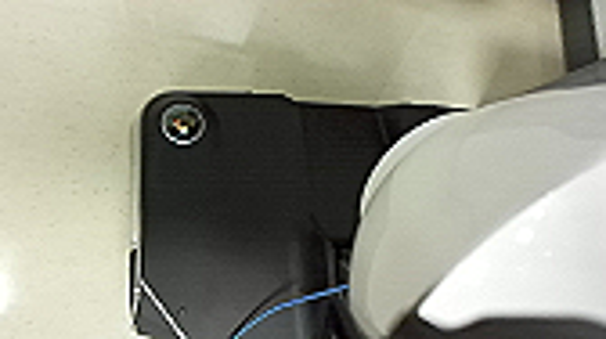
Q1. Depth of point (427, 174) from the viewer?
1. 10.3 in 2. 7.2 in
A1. 2

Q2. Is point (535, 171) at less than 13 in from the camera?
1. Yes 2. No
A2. 1

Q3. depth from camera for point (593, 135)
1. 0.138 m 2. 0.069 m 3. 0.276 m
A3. 1

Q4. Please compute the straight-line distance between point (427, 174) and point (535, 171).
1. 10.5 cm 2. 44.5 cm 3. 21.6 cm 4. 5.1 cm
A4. 4

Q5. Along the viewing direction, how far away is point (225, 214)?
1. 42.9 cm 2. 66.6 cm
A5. 1

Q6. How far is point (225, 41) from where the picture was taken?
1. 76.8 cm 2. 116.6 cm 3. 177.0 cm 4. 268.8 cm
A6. 1

